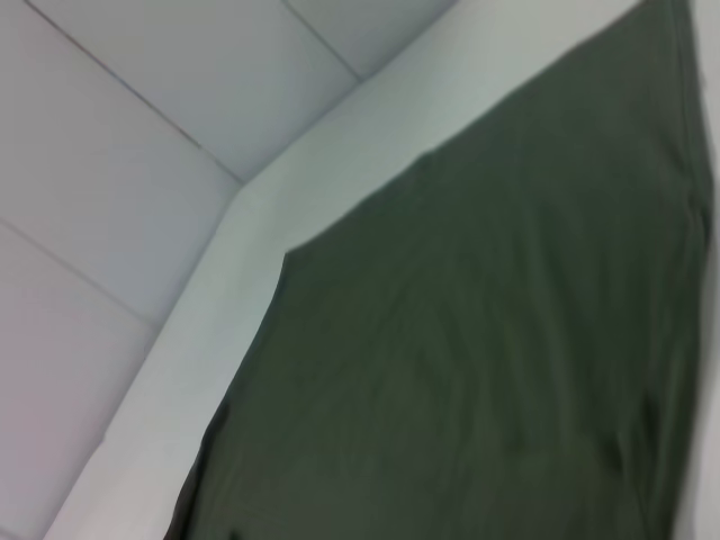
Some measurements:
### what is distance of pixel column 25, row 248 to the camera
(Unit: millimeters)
about 1086 millimeters

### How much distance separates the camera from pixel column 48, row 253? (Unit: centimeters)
about 111.2 centimeters

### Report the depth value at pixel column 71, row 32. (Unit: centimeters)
about 123.7 centimeters

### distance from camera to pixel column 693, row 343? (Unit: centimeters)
about 32.3 centimeters

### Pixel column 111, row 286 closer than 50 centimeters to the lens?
no

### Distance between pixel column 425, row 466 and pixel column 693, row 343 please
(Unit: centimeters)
about 16.7 centimeters

